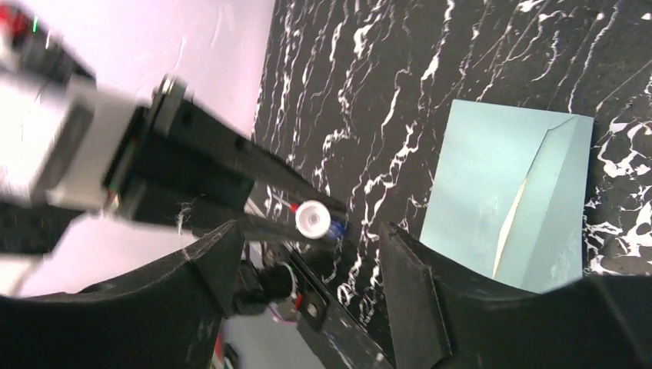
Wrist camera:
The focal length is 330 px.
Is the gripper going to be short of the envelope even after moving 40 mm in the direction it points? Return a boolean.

true

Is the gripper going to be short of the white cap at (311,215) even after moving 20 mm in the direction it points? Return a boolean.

true

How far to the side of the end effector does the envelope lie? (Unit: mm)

172 mm to the right

